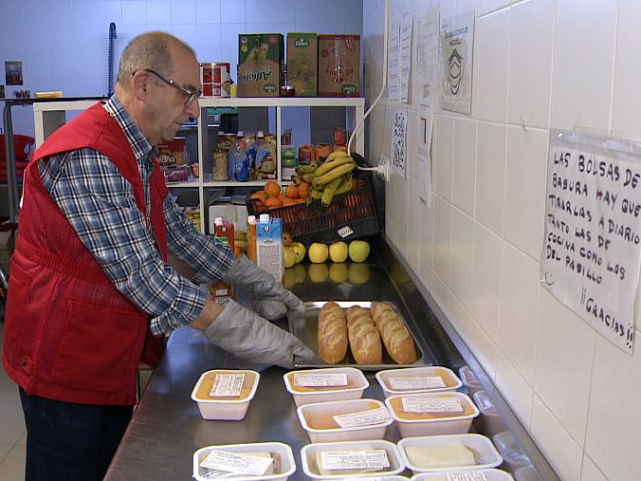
> How far apart are the metal baking tray @ (311,337) and the gray work glove @ (256,339) in real space, point to point? Tell me briefly.
Looks like 1 ft.
> The metal baking tray @ (311,337) or the plaid sleeve @ (119,236): which one is farther away from the camera? Tell me briefly.
That would be the metal baking tray.
